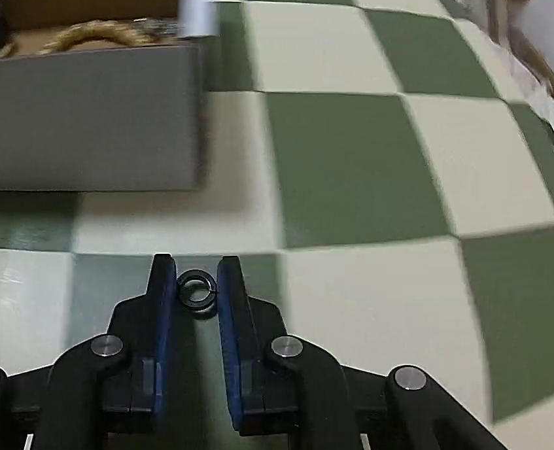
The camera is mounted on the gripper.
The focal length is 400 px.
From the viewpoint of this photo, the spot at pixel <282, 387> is 72 mm away.
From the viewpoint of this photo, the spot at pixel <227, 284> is 105 mm away.
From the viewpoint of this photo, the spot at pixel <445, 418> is 61 mm away.
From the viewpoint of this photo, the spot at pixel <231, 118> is 174 mm away.
